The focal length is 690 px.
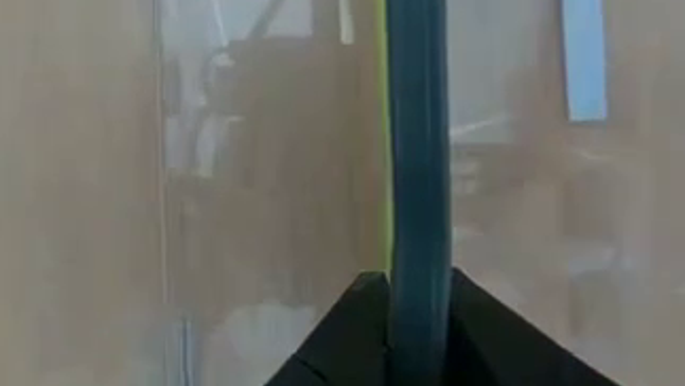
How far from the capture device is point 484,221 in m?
0.164

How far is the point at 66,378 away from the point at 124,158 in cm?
5.3

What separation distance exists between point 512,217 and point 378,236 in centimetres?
3.3

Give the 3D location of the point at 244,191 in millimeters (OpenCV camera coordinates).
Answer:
(-23, 0, 158)

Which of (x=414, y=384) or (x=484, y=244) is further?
(x=484, y=244)

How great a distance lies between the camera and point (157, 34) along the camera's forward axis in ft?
0.498

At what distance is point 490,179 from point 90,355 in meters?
0.102

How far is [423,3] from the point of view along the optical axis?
7.8 cm

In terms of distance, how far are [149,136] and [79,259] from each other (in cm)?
3.2

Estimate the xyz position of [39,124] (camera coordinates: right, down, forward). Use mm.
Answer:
(-68, -15, 151)

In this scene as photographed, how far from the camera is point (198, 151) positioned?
15.5 cm

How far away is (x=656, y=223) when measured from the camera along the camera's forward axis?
0.169 metres

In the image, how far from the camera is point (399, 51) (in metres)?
0.079

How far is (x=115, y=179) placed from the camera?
0.506 feet

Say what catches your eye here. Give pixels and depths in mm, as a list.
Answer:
- yellow-green dish brush (410, 71): 79 mm

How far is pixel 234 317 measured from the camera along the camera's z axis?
0.160 m

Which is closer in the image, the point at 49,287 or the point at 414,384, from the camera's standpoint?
the point at 414,384
